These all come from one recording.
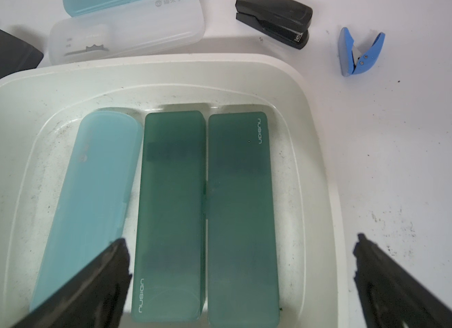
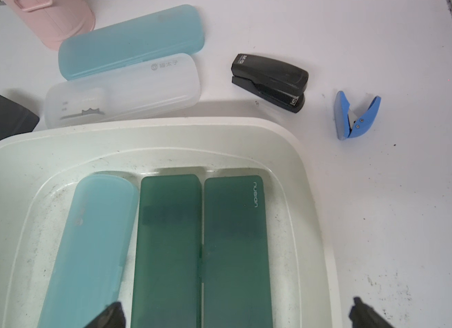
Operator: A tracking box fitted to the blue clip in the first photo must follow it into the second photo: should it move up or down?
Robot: down
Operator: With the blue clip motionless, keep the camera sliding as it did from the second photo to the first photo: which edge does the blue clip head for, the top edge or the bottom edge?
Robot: the top edge
